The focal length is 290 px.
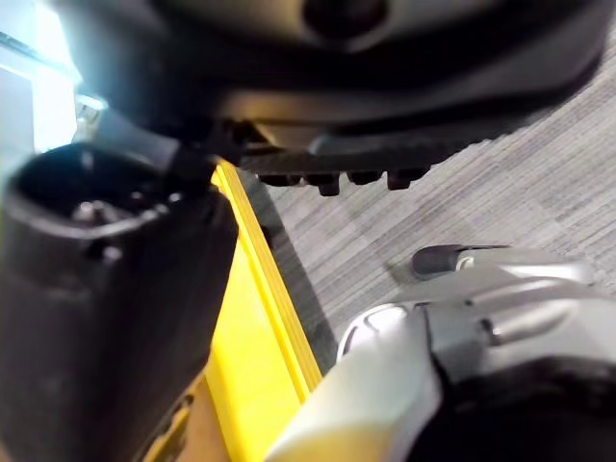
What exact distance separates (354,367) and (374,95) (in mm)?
91

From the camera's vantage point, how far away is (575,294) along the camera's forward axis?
11.6 centimetres

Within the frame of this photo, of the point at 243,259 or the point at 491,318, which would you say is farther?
the point at 243,259

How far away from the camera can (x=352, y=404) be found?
9.1 cm

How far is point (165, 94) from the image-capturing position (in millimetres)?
48

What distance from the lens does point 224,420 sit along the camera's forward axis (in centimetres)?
53.0

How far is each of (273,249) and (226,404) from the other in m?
0.368

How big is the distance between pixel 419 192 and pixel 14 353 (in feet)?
2.115

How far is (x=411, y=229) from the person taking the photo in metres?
0.615

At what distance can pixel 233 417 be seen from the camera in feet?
1.716

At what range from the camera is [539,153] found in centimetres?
52.8

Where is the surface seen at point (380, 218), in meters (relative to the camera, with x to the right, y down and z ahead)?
(0.148, -0.040, 0.648)

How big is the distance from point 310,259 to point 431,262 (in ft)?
0.935

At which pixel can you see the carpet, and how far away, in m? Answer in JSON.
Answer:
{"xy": [461, 193], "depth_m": 0.578}

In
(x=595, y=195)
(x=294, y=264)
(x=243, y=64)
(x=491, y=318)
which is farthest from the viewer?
(x=294, y=264)

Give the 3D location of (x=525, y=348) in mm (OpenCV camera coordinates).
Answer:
(66, 35, 92)

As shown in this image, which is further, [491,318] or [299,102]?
[491,318]

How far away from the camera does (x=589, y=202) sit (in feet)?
1.595
